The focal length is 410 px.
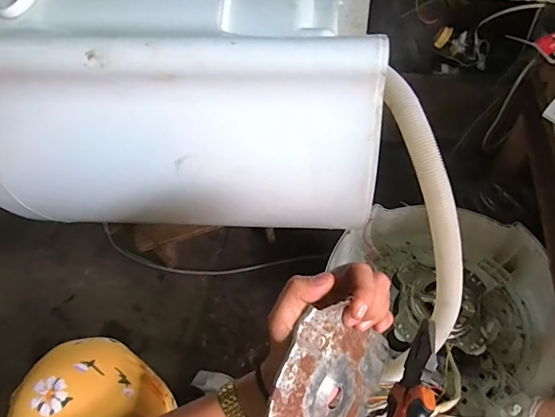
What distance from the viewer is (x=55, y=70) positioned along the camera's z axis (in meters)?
0.496

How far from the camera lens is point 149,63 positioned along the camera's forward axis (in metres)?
0.486

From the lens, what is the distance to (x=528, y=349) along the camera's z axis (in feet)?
2.370

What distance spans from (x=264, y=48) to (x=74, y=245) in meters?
0.725

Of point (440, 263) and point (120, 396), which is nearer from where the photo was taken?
point (120, 396)

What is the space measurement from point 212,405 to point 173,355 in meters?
0.565

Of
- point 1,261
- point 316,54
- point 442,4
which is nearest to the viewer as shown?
point 316,54

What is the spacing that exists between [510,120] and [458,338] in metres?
0.478

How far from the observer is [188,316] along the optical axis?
852 mm

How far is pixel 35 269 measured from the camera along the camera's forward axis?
944 millimetres

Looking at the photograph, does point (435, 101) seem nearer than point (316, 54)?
No

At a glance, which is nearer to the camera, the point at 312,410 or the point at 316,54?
the point at 312,410

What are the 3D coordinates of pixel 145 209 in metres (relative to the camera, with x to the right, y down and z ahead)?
(-0.198, 0.003, 0.624)

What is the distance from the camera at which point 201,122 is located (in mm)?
508

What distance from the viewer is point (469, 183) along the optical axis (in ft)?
2.944

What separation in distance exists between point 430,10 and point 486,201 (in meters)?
0.409

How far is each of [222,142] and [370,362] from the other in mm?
316

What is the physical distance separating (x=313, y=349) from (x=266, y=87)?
0.316m

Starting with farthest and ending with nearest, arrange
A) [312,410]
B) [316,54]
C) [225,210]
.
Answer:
[225,210]
[316,54]
[312,410]

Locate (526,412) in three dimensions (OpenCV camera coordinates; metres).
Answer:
(0.376, 0.307, 0.585)

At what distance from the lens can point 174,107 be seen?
50.6 centimetres

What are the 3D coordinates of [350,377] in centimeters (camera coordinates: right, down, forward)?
(5.8, 13.5, 31.7)

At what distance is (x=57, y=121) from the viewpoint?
556 millimetres
